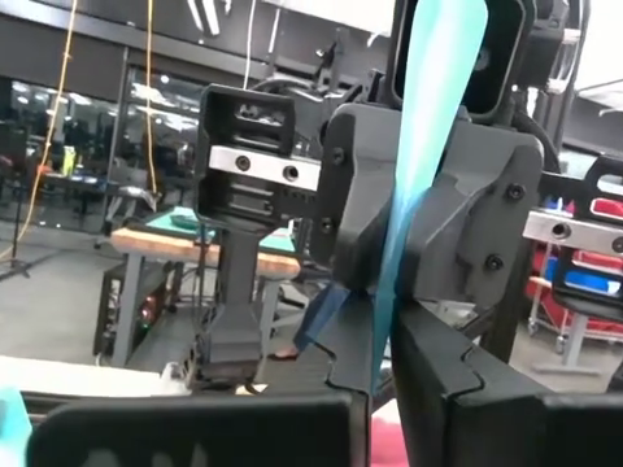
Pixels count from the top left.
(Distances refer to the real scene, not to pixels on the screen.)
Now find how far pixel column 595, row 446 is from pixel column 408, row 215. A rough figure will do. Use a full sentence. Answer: The distance from pixel column 408, row 215 to pixel column 595, row 446 is 69 mm.
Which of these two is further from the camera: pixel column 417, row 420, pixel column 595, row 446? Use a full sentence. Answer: Between pixel column 417, row 420 and pixel column 595, row 446, the greater distance from the camera belongs to pixel column 417, row 420.
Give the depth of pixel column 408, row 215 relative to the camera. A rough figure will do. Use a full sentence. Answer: From where the picture was taken, pixel column 408, row 215 is about 100 mm away.
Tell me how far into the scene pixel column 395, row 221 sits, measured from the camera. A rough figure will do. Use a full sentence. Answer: The camera sees pixel column 395, row 221 at a depth of 98 mm.
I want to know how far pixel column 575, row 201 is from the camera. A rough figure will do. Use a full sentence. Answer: Pixel column 575, row 201 has a depth from the camera of 149 mm.
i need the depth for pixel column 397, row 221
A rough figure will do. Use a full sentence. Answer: The z-distance from the camera to pixel column 397, row 221 is 97 mm.
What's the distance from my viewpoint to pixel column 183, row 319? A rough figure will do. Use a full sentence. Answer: The z-distance from the camera to pixel column 183, row 319 is 2540 mm.
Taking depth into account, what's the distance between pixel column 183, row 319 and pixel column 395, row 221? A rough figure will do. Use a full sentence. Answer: The straight-line distance between pixel column 183, row 319 and pixel column 395, row 221 is 2613 mm.
